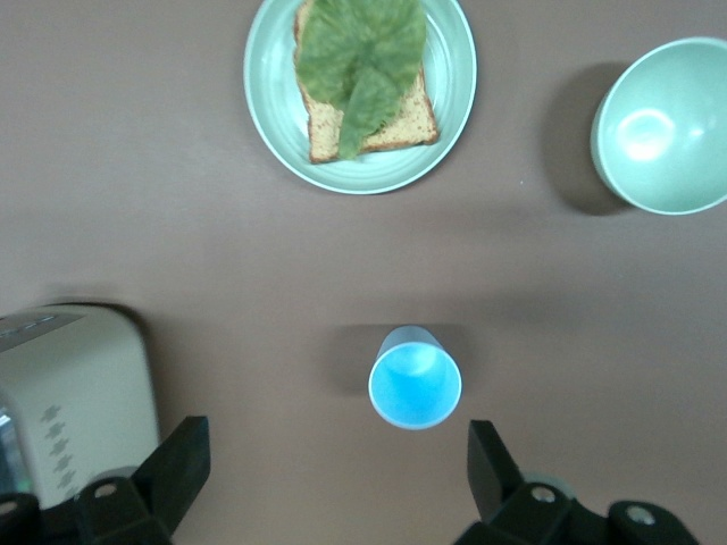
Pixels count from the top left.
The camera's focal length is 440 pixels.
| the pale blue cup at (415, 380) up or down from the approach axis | Down |
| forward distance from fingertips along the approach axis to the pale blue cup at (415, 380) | 272 millimeters |
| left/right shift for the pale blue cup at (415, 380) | Right 58 millimeters |
